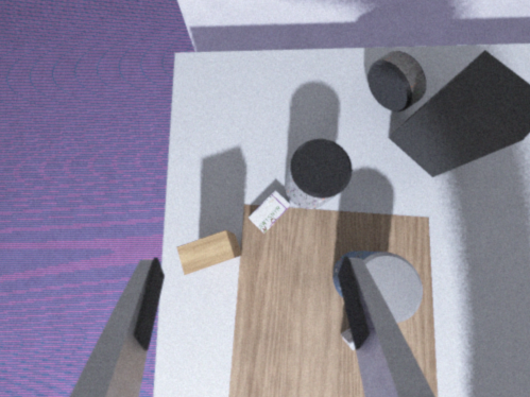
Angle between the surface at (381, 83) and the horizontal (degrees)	90°
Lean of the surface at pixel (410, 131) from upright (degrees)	0°
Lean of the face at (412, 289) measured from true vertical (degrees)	90°
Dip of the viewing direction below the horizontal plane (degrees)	81°
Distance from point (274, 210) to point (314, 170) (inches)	4.2 inches
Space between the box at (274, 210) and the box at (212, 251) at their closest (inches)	1.2 inches
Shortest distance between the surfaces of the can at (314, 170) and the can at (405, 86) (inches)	5.3 inches
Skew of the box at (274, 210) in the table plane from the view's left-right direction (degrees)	46°
